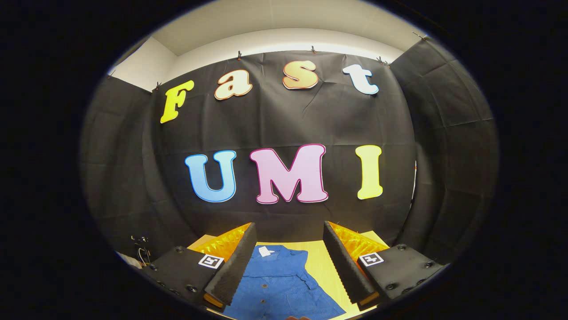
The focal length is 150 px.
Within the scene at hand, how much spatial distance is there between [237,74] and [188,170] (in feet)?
2.357

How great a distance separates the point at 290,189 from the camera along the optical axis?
700 mm

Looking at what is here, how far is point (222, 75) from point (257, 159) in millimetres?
661

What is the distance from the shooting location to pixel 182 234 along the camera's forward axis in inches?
25.66

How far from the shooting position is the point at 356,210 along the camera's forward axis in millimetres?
699

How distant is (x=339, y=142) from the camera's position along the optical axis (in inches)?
27.01

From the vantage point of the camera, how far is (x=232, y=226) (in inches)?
29.52

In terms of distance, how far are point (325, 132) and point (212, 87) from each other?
2.435 ft

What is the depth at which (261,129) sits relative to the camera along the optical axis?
68.5 cm

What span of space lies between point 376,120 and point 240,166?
0.831 m

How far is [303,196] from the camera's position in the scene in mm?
700

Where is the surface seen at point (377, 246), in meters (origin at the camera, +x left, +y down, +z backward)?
(-0.068, 0.070, -0.072)

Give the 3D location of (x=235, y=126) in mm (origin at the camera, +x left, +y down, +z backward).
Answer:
(267, -218, -694)

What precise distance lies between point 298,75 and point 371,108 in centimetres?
48.1

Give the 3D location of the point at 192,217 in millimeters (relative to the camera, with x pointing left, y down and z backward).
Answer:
(590, 383, -701)

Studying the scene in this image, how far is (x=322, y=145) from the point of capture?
0.684m

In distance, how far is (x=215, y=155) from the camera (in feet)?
2.298

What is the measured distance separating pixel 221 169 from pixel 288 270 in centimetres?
66.6
